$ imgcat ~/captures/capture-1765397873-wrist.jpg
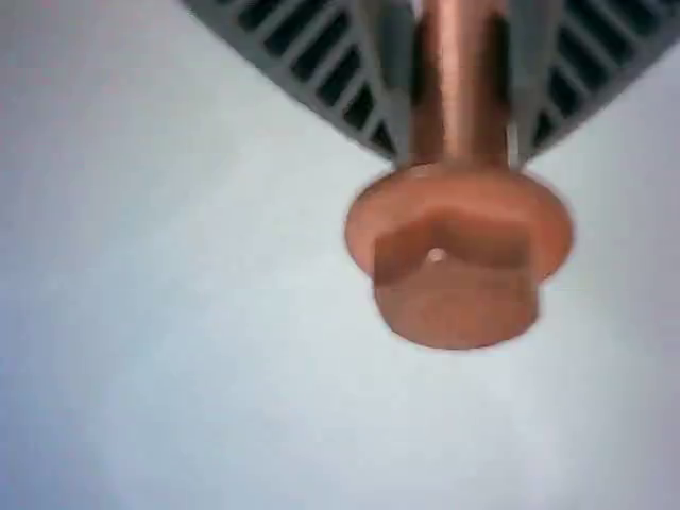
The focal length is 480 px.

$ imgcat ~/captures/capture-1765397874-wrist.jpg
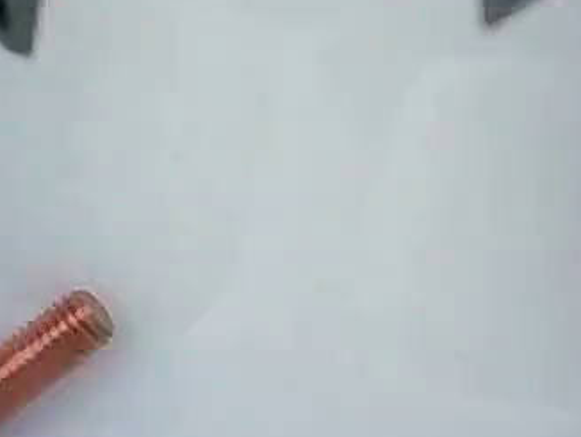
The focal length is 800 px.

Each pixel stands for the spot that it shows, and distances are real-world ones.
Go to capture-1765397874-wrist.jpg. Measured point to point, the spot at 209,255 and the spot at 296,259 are 2.7 cm apart.
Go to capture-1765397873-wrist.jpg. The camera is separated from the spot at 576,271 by 17.6 cm.
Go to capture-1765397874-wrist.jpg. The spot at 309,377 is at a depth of 24.4 cm.
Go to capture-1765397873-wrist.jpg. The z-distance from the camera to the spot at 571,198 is 16.6 cm.
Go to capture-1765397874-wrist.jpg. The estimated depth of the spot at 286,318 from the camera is 24.6 cm.
